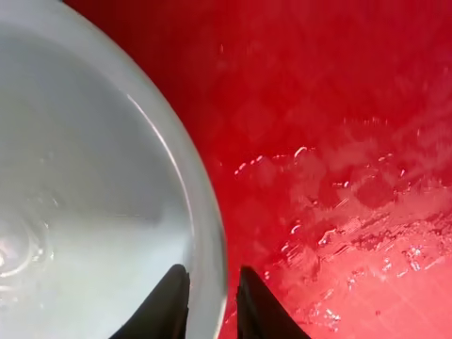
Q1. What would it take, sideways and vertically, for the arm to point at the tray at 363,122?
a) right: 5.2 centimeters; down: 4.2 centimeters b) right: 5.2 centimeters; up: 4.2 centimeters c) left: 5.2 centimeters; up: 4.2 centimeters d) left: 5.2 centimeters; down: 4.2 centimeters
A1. b

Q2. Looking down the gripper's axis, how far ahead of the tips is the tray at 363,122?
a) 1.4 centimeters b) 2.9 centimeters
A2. b

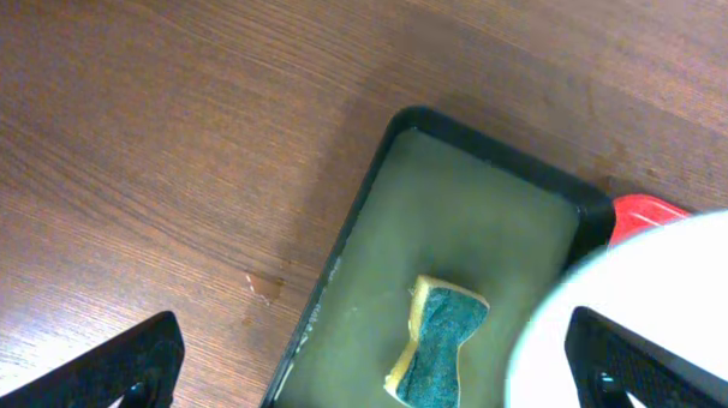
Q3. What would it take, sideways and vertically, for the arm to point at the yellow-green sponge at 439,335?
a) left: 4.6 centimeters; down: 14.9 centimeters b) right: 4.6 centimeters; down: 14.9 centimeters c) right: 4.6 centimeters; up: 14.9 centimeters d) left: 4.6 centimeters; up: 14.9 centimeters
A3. b

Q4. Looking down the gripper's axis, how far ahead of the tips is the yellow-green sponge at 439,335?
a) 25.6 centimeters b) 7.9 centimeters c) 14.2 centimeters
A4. c

